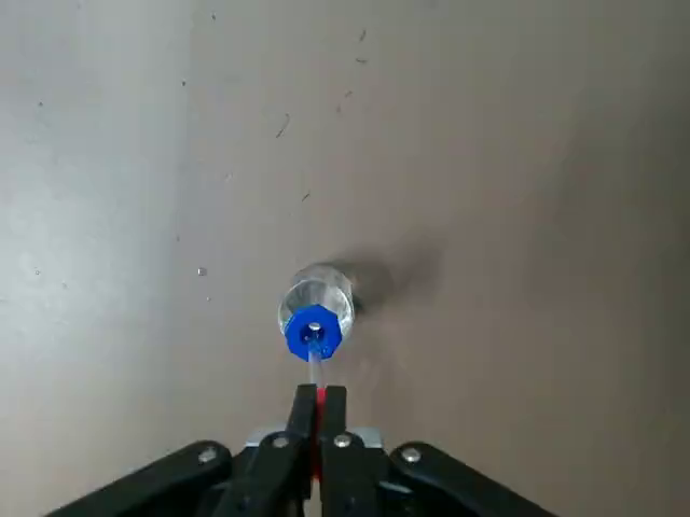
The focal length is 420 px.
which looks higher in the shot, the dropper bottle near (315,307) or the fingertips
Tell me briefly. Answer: In the shot, the dropper bottle near (315,307) appears higher than the fingertips.
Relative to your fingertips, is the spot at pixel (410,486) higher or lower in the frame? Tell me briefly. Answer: The spot at pixel (410,486) is lower in the frame.
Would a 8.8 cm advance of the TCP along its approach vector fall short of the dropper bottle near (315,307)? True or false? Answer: True.
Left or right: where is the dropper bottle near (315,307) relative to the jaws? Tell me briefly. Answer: In this image, the dropper bottle near (315,307) sits on the gripper's left.
